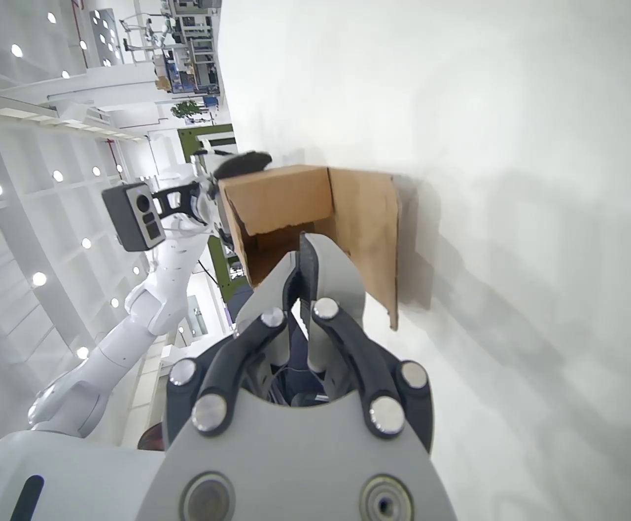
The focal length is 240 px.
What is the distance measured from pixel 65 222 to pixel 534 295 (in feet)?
21.699

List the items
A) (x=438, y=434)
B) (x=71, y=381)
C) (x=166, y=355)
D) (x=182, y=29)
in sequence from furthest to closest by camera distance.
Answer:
1. (x=166, y=355)
2. (x=182, y=29)
3. (x=71, y=381)
4. (x=438, y=434)

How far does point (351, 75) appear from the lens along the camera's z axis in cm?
12.2

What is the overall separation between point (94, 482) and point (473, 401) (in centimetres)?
51.3

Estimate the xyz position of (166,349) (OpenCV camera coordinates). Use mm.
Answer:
(-3401, 2418, 5565)

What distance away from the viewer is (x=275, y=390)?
910 mm

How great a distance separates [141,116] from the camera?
5.630 metres

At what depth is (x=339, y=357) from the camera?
0.259 ft

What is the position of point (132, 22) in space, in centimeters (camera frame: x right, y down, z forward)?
(-333.9, -438.8, 404.4)

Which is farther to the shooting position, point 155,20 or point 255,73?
point 155,20

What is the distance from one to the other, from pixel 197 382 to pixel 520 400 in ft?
0.363

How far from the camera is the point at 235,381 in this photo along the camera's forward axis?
2.52 inches

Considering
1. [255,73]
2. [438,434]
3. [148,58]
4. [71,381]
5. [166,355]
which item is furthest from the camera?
[166,355]

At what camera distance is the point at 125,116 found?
219.69 inches

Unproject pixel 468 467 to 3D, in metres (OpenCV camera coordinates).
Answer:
(0.085, 0.113, 0.108)

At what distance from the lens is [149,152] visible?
6.253 m

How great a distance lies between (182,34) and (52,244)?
4.568 metres

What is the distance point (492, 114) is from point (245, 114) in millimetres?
447

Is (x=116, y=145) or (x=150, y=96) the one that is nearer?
(x=150, y=96)

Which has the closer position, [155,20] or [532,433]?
[532,433]

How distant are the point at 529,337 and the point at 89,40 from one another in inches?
301.16

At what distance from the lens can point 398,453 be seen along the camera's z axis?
4.8 centimetres

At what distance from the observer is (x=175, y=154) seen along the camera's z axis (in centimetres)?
624.5
